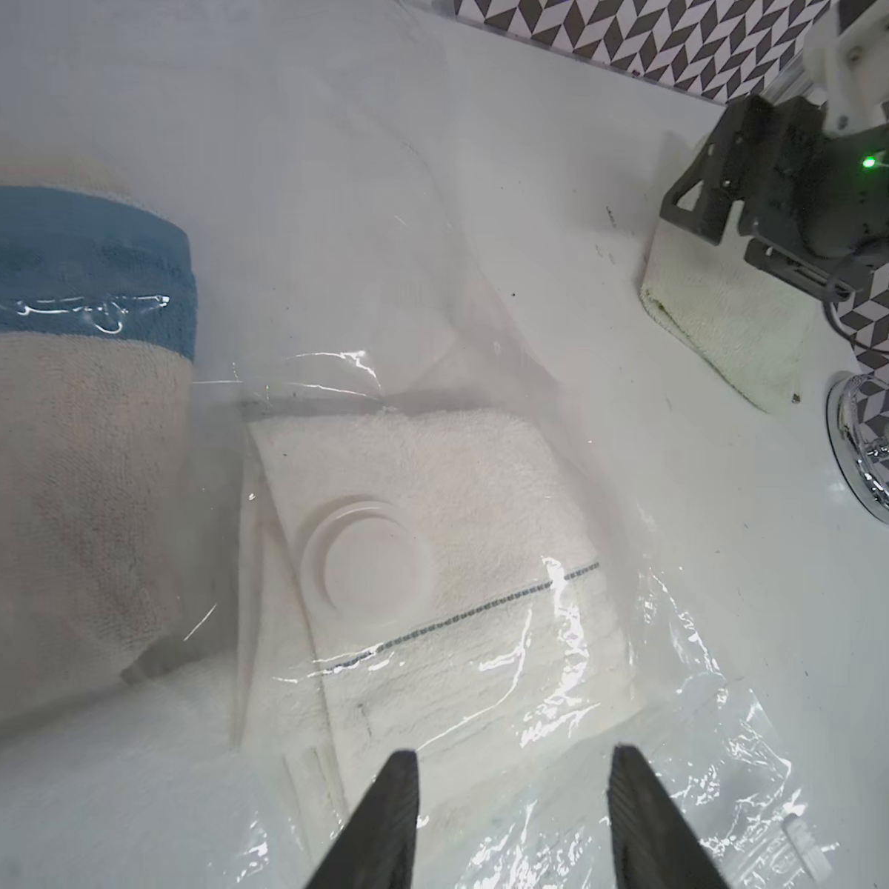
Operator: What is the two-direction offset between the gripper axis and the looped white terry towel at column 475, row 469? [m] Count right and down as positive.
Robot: -0.001, 0.024
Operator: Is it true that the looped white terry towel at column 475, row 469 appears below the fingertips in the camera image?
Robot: no
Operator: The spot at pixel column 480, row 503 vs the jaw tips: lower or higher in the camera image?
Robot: higher
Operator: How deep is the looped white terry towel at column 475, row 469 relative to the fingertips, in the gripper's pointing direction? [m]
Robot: 0.156
